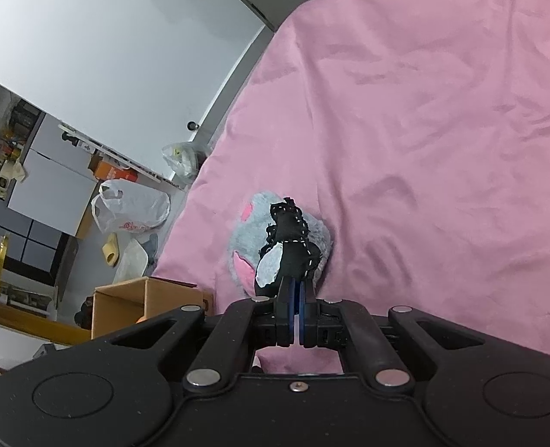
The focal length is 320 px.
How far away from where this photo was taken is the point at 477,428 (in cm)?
3.7

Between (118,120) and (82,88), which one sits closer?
(82,88)

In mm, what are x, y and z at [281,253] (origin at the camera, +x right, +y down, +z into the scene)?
(3, 14, 148)

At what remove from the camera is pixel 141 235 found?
5.000 feet

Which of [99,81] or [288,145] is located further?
[99,81]

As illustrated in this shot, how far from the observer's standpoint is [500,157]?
194 millimetres

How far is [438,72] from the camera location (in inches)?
9.83

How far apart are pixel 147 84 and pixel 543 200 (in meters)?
1.334

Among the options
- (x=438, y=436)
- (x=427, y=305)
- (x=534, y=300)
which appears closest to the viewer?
(x=438, y=436)

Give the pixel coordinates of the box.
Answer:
(138, 302)

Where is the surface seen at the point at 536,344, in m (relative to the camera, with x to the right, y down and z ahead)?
(0.158, 0.078, 0.140)

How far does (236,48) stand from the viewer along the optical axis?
1340 millimetres

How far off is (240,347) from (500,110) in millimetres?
258

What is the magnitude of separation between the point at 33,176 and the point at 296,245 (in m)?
2.435

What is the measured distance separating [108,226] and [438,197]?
140.5 cm

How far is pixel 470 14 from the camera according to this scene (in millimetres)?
234

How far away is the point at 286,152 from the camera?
0.358 meters

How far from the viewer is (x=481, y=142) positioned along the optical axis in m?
0.208
